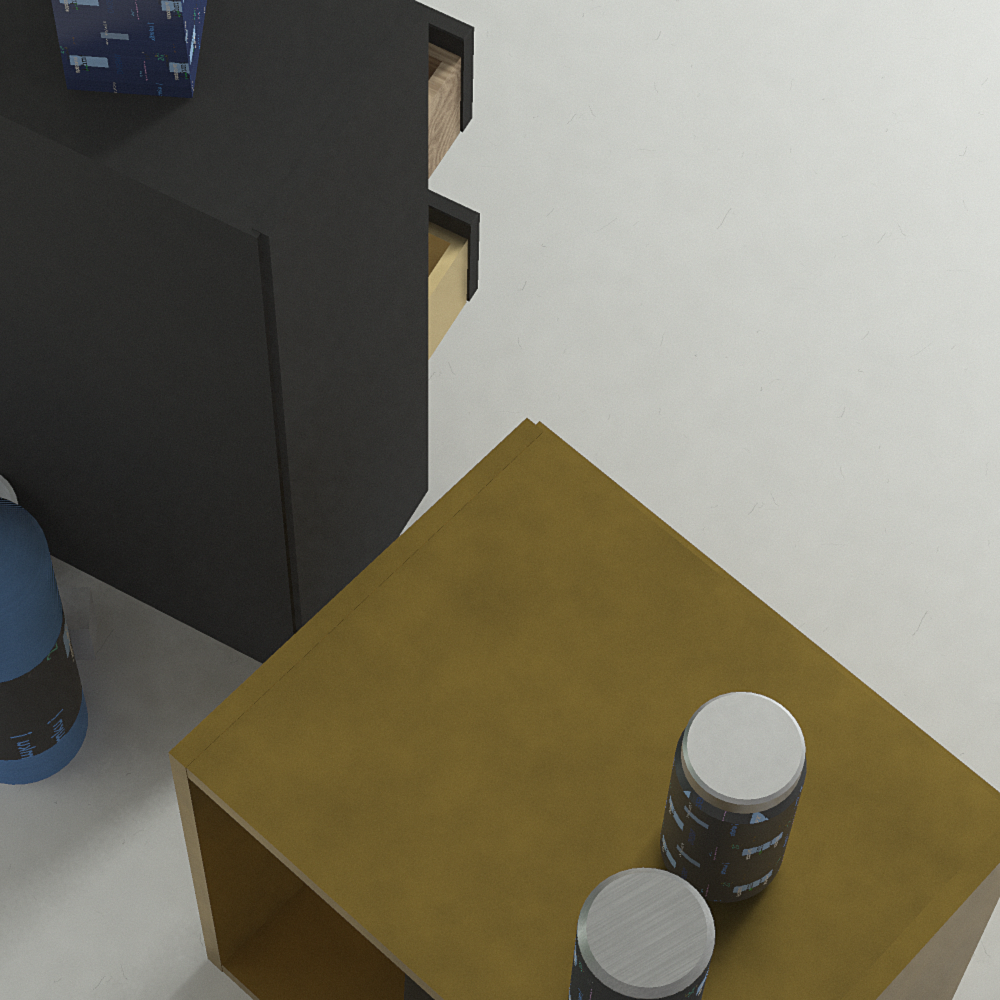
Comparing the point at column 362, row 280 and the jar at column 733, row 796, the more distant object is the point at column 362, row 280.
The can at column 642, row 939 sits 1.44 meters from the camera.
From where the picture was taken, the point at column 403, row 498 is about 2.00 meters away.
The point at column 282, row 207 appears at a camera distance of 1.53 meters.
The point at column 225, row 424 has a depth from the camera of 1.72 meters.
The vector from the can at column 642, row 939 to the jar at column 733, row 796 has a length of 0.08 meters.
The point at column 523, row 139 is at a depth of 2.20 meters.
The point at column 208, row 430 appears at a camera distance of 1.74 meters.
